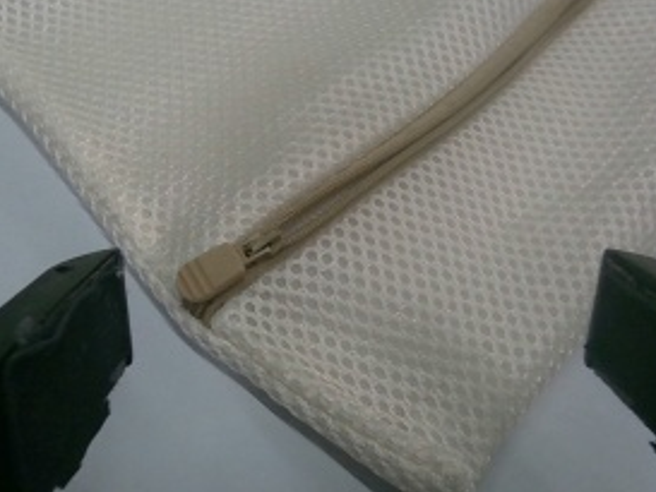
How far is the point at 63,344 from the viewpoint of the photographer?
7.1 cm

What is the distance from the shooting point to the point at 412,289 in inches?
5.31

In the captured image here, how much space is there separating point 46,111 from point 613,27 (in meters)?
0.186

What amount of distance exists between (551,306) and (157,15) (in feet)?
0.497

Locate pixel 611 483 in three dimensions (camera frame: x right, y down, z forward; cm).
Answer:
(6.7, 5.6, 12.6)

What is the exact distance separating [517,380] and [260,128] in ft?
0.319

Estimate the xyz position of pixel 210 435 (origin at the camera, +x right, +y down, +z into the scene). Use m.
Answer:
(-0.028, 0.045, 0.124)

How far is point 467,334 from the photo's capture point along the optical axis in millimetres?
131

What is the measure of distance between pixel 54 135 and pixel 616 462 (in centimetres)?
17.2

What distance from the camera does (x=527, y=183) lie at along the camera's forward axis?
0.500 ft

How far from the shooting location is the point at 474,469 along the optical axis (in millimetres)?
119

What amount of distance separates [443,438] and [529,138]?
0.303 ft

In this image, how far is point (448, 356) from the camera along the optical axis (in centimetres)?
12.9

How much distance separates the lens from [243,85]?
0.528 feet

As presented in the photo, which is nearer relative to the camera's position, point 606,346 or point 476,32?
point 606,346

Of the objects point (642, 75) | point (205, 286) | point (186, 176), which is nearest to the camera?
point (205, 286)

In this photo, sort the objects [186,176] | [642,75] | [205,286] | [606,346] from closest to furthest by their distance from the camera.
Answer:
[606,346] → [205,286] → [186,176] → [642,75]

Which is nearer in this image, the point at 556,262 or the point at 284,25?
the point at 556,262

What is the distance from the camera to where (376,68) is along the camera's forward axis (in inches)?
6.49

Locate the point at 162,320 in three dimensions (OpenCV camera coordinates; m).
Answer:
(-0.043, 0.019, 0.135)

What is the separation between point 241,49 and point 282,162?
0.159 feet

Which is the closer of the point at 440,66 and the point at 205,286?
the point at 205,286

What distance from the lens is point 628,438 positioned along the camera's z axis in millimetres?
130
